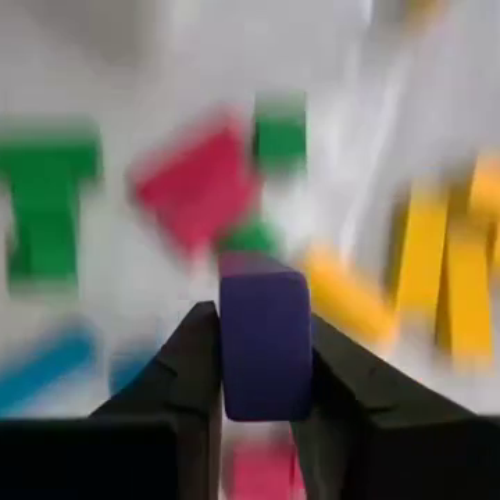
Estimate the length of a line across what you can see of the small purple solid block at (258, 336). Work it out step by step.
Actual span ≈ 1.5 cm
Endpoints: (222, 338), (309, 334)
Span in pixels = √((309 - 222)² + (338 - 334)²) = 87 px
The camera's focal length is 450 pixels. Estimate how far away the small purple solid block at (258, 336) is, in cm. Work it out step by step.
Distance from the camera = focal length × actual span / span in pixels = 450 × 1.5 / 87 = 7.8 cm
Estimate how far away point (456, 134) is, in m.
0.301
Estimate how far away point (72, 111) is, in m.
0.287
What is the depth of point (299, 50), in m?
0.307
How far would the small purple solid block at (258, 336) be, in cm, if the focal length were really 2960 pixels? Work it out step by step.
Distance from the camera = focal length × actual span / span in pixels = 2960 × 1.5 / 87 = 51.0 cm
